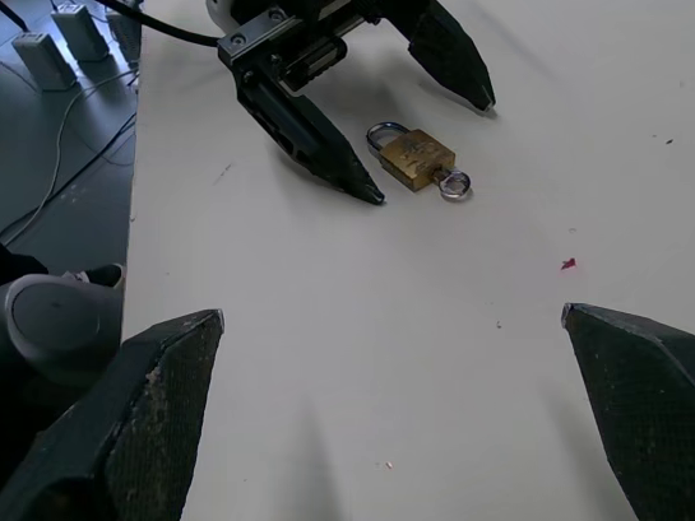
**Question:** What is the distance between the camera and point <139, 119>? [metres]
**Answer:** around 0.247 m

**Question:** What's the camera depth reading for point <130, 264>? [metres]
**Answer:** around 0.192 m

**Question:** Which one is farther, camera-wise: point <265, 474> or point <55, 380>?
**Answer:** point <55, 380>

